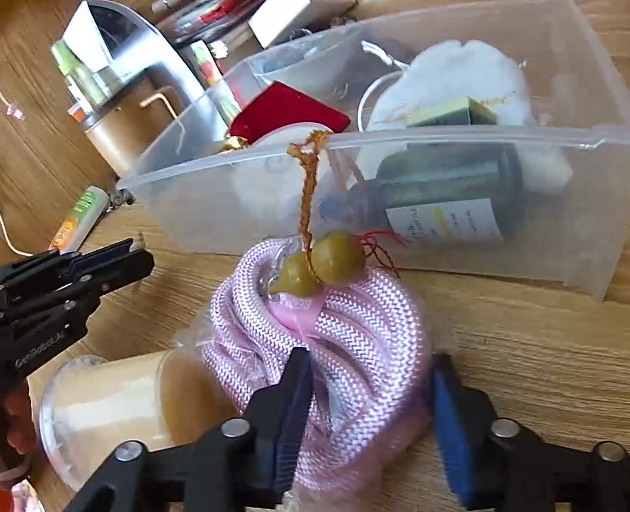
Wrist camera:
Q1. camera to the surface at (341, 451) distance pls
Report lengths in mm. Number only.
A1. 98

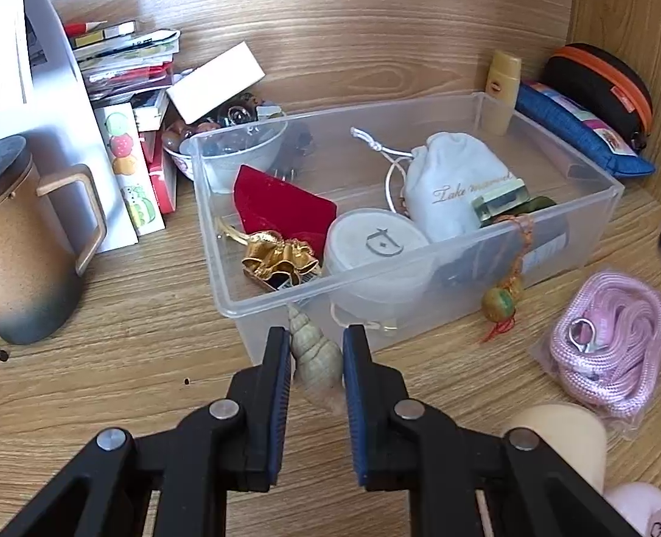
Q2. camera to the surface at (298, 277) distance pls
Report lengths in mm. Number only.
A2. 212

